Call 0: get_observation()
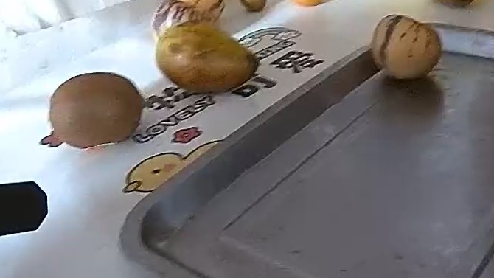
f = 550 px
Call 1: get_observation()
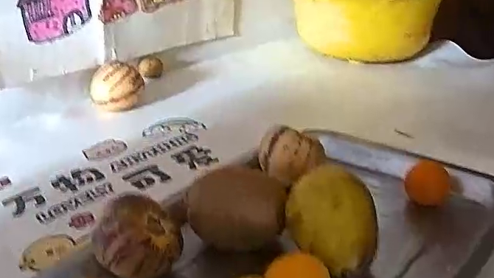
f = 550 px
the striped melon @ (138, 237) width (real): 2 inches
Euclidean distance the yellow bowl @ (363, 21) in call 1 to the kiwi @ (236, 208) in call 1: 14 inches
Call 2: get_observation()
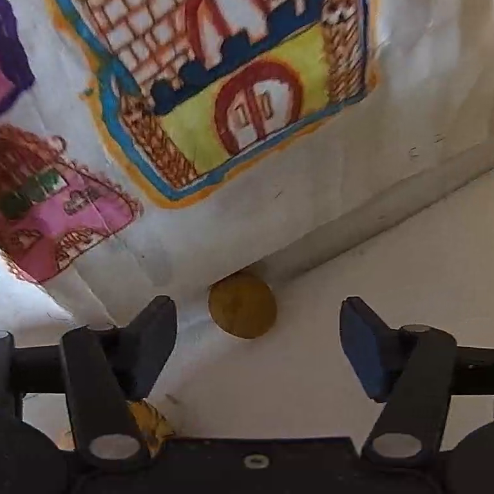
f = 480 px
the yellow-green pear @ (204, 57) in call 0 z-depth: 14 inches
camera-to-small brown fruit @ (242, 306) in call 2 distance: 7 inches
